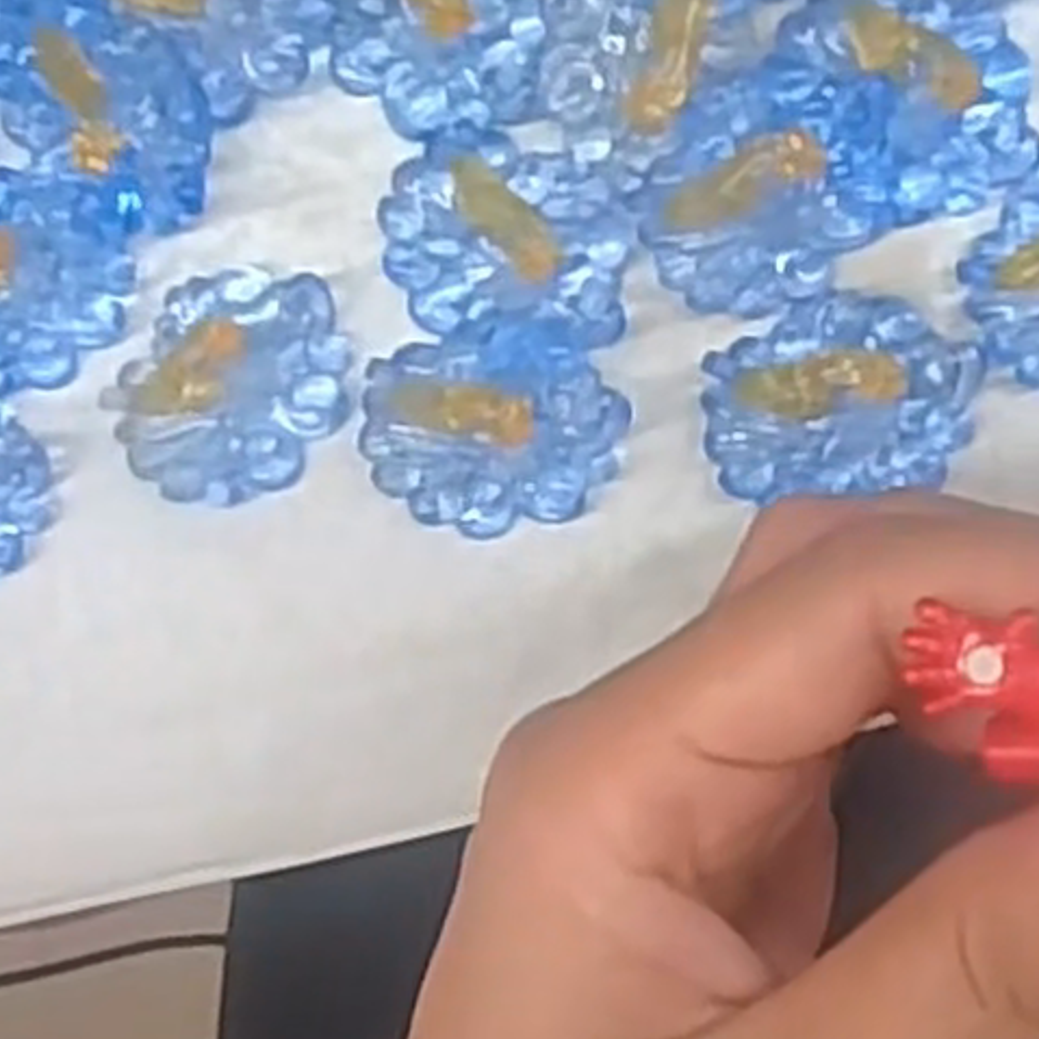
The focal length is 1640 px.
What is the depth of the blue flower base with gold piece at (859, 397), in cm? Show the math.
Edges: (701, 397), (974, 397)
True size ≈ 3.8 cm
Size in the image = 974 - 701 = 273 px
Distance = focal length * true size / size in the image = 1640 * 3.8 / 273 = 22.8 cm
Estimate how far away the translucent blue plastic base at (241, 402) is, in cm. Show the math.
Edges: (102, 397), (352, 397)
True size ≈ 3.7 cm
Size in the image = 352 - 102 = 250 px
Distance = focal length * true size / size in the image = 1640 * 3.7 / 250 = 24.3 cm
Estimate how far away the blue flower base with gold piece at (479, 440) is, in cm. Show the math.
Edges: (362, 427), (628, 427)
True size ≈ 3.8 cm
Size in the image = 628 - 362 = 266 px
Distance = focal length * true size / size in the image = 1640 * 3.8 / 266 = 23.4 cm
